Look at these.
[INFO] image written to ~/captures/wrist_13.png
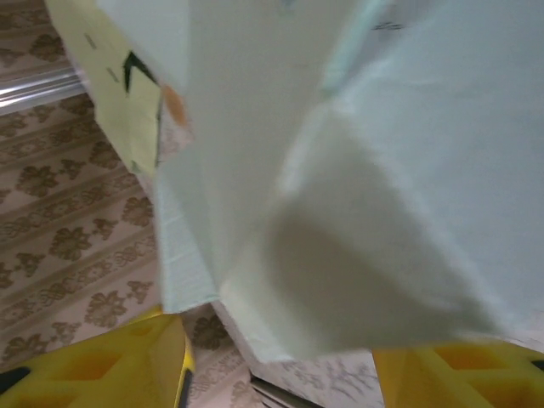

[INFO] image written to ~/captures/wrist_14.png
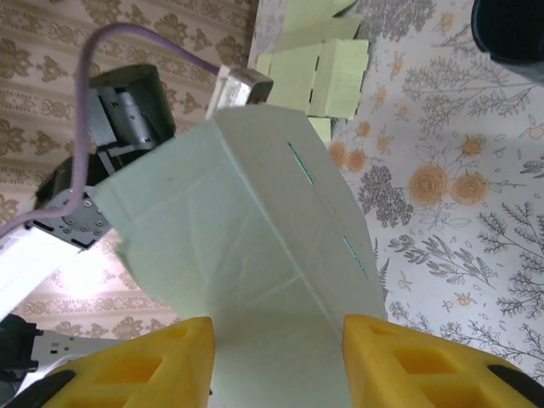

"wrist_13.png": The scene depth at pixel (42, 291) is 0.579 meters.
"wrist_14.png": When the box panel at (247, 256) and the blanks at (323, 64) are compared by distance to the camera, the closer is the box panel.
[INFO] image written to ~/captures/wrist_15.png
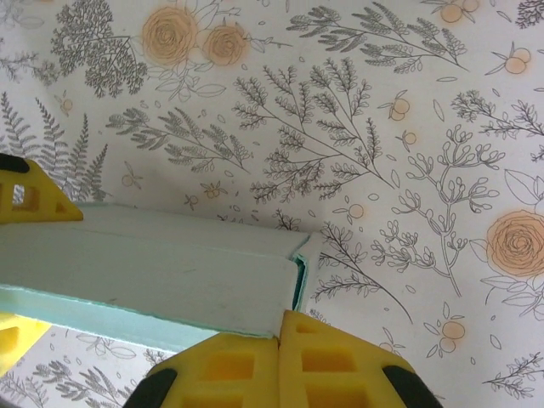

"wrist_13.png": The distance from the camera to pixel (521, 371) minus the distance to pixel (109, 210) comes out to -0.601 meters.
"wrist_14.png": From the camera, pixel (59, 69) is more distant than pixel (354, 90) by 0.208 meters.
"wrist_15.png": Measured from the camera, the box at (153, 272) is 0.099 meters away.
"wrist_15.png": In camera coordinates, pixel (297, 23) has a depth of 0.210 meters.
